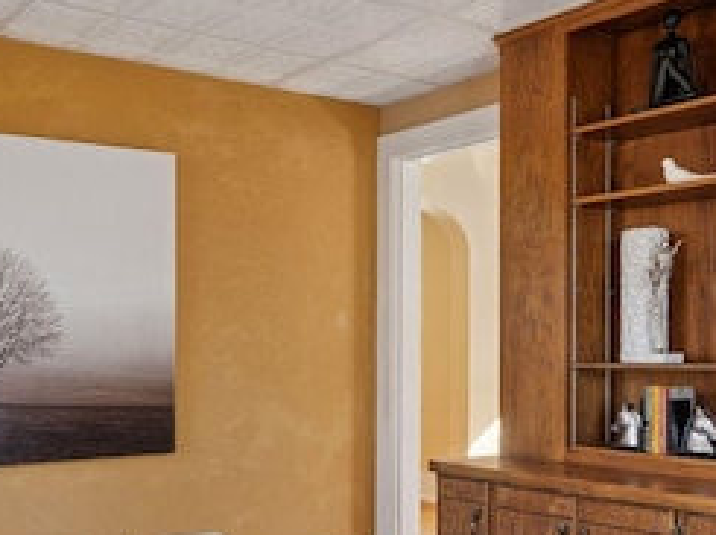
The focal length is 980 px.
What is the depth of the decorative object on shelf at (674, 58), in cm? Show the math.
Endpoints: (667, 11), (686, 102)
True size ~ 32.6 cm
Apparent size = sqrt((686 - 667)**2 + (102 - 11)**2) = 93 px
Distance = focal length * true size / apparent size = 980 * 32.6 / 93 = 343.5 cm
